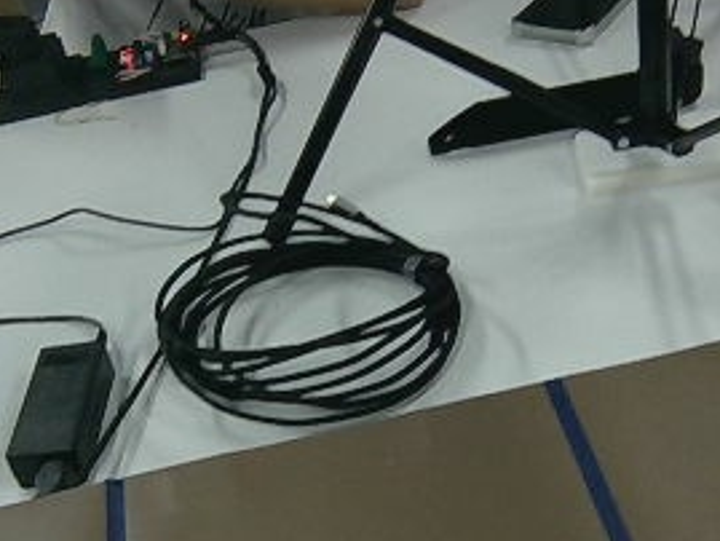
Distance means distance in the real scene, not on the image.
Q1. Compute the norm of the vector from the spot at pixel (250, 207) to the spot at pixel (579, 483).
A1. around 0.472 metres

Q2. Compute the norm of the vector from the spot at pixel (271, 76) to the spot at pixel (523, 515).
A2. around 0.665 metres

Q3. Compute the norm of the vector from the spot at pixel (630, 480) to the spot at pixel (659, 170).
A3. around 0.402 metres

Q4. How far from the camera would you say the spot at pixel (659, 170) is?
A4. around 0.943 metres

